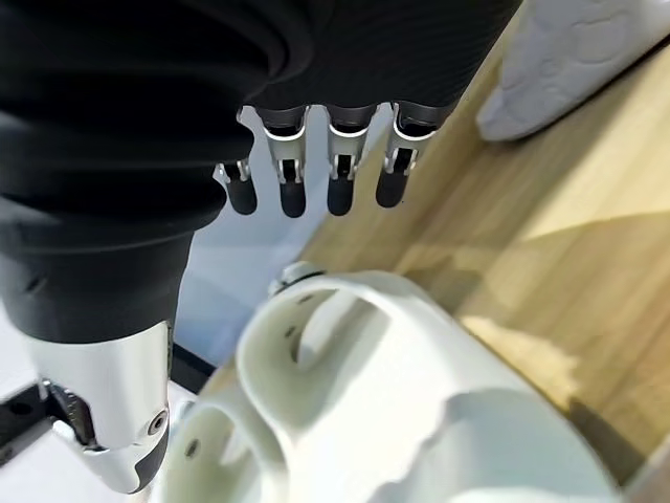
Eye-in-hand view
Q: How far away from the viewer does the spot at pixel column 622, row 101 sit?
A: About 14.7 cm
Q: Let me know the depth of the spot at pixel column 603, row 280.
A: About 11.5 cm
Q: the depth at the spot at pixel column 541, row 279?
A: About 13.9 cm
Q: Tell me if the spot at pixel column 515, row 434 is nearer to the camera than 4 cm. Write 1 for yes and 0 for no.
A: 0
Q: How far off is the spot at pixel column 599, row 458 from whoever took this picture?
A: About 9.1 cm
